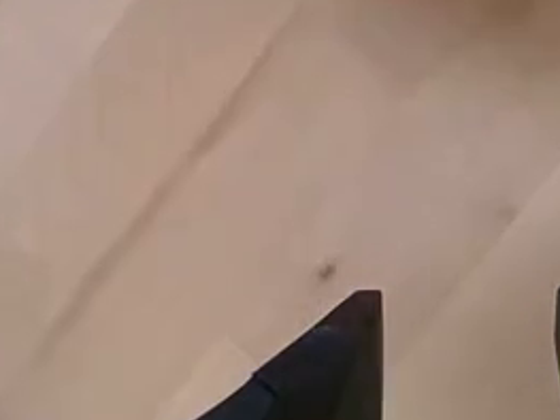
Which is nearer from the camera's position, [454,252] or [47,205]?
[454,252]

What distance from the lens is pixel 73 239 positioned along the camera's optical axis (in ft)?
0.783

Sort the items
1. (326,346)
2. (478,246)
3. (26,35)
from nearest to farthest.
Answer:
(326,346)
(478,246)
(26,35)

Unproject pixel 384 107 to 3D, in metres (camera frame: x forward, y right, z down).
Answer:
(0.205, 0.032, -0.031)

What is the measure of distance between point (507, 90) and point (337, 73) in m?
0.052

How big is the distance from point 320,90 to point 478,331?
3.39 inches

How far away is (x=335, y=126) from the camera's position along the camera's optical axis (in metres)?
0.210

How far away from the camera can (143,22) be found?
23.6cm

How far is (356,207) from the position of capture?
205 millimetres

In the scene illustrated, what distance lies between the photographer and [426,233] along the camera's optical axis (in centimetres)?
19.7

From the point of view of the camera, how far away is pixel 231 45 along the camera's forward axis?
0.224 meters

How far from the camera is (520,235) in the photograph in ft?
0.615

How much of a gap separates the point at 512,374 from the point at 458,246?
3.9 cm

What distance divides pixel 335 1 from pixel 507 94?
0.061m

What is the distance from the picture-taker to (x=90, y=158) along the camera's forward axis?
239mm

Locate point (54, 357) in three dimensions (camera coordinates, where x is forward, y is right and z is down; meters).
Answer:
(0.238, -0.071, 0.047)

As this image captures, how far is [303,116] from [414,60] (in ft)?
0.124

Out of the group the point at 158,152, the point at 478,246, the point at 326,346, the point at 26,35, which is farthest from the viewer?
the point at 26,35

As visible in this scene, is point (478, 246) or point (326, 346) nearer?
point (326, 346)

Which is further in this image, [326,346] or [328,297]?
[328,297]

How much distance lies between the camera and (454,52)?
198mm

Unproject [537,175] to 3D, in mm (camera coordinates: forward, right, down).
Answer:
(187, 73, -10)

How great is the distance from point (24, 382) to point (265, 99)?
121mm
